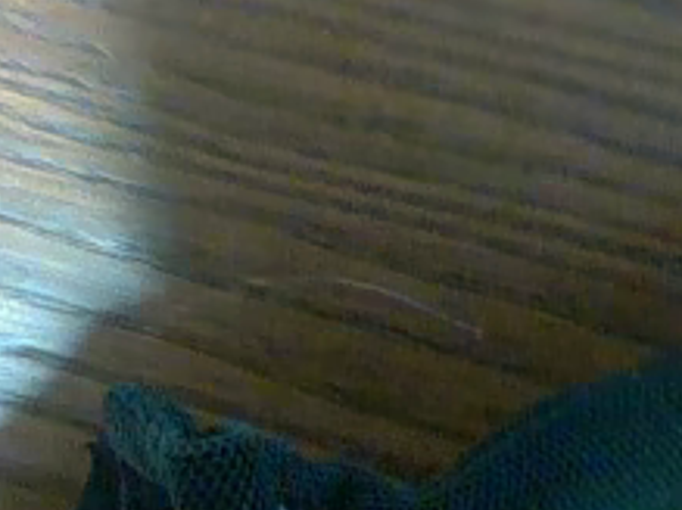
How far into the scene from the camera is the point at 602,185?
5.98 inches

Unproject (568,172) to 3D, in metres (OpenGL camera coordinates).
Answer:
(0.033, 0.012, -0.151)

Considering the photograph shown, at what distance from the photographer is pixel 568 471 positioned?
0.14 meters

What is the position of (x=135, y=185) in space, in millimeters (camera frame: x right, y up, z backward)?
(-31, 11, -149)

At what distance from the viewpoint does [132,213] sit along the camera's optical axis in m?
0.15

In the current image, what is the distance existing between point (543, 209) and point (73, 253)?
0.230 ft

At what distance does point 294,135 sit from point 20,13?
44 mm

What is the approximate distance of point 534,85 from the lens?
0.489 ft

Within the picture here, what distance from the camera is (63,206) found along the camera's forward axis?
0.488ft

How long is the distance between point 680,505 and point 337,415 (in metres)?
0.05

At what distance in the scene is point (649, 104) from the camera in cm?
15.0

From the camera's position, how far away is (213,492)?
0.289ft

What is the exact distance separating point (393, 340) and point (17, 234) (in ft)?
0.19

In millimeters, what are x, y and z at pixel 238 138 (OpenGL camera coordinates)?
(-16, 17, -148)

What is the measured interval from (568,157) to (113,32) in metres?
0.07

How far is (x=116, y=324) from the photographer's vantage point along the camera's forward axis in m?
0.15

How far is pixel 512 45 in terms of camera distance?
5.83 inches
